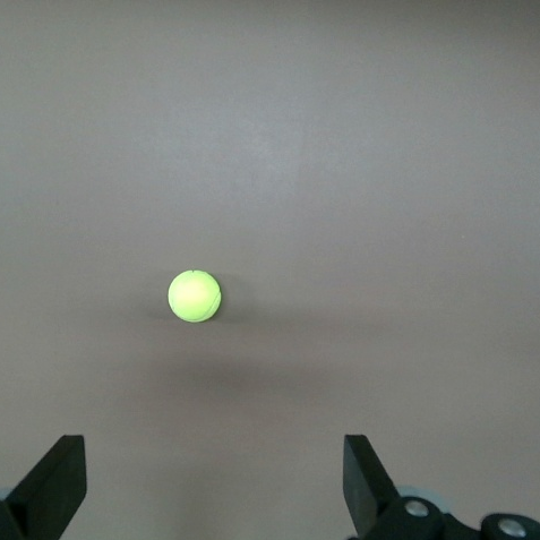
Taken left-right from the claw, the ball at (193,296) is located 5.2 centimetres left.
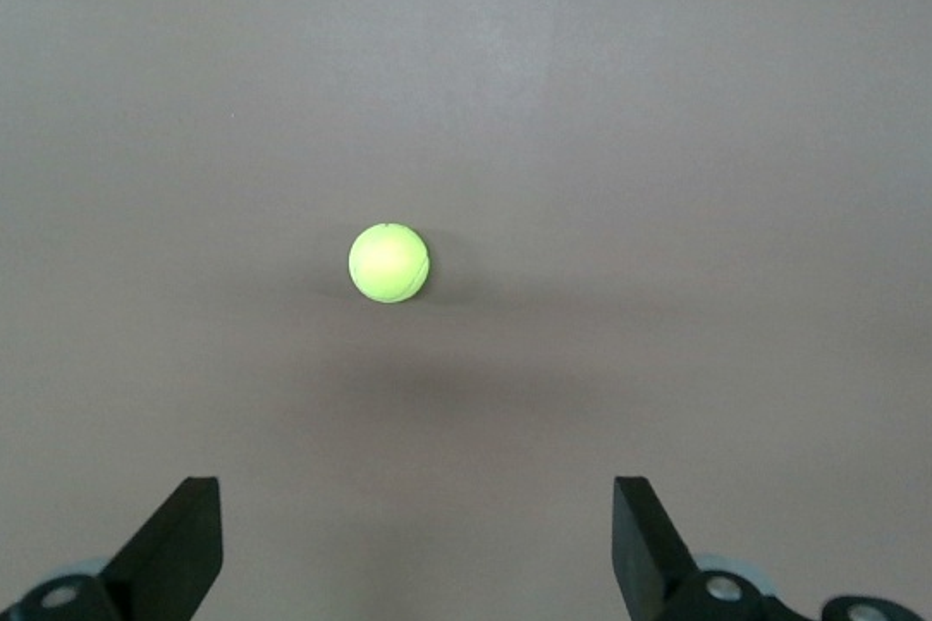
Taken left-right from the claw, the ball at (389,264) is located 4.7 centimetres left.
